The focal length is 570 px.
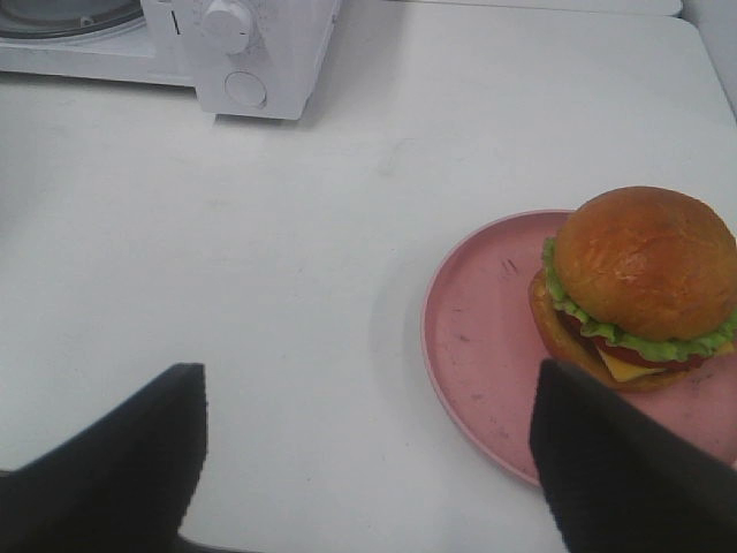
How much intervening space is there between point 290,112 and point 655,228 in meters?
0.319

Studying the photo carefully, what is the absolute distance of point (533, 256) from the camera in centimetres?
42.5

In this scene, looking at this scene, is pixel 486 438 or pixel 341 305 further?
pixel 341 305

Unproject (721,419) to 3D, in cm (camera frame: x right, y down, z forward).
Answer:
(20.9, 9.8, 34.4)

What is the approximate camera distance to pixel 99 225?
17.93 inches

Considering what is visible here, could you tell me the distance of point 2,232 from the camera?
0.451 meters

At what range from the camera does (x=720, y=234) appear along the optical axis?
0.291 meters

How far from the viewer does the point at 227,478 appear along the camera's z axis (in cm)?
33.3

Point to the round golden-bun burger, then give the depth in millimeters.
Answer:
(639, 289), 289 millimeters

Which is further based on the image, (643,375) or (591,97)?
(591,97)

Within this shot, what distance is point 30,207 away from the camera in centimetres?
46.7

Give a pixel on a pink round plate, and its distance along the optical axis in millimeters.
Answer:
(478, 334), 385 millimeters

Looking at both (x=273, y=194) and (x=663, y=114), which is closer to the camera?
(x=273, y=194)

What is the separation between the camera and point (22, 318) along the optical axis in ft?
1.316

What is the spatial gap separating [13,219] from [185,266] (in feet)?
0.500

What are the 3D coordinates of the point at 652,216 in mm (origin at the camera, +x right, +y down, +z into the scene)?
(144, -19, 294)

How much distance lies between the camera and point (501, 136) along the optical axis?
0.523 meters

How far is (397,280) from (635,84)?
1.114 ft

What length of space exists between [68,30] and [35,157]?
0.111 m
